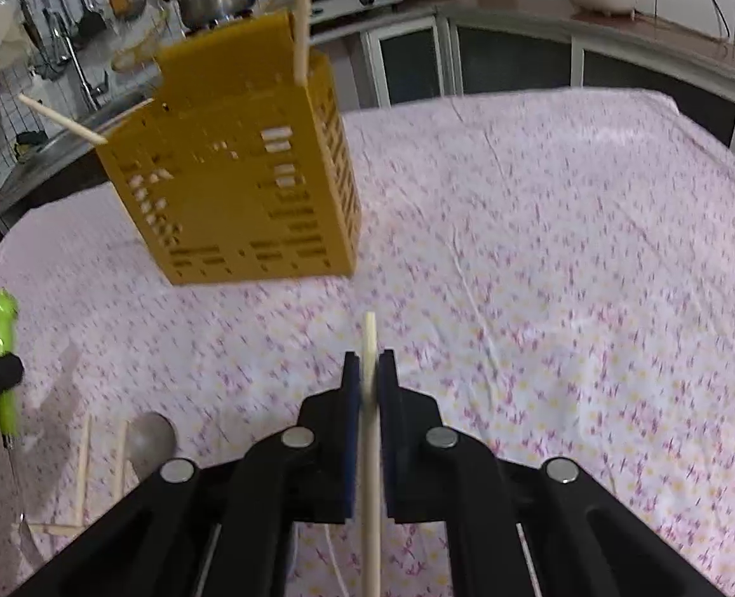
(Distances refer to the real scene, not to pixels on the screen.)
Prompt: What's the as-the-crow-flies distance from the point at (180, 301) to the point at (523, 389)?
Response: Going straight from the point at (180, 301) to the point at (523, 389) covers 24.1 cm.

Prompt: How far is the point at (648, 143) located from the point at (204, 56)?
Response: The vector from the point at (648, 143) to the point at (204, 56) has a length of 42.7 cm.

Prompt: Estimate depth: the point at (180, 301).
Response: The point at (180, 301) is at a depth of 27.4 cm.

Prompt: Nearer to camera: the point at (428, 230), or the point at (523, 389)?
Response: Of the point at (428, 230) and the point at (523, 389), the camera is closer to the point at (523, 389).

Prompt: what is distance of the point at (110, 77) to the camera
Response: By my estimate, the point at (110, 77) is 99.7 cm from the camera.

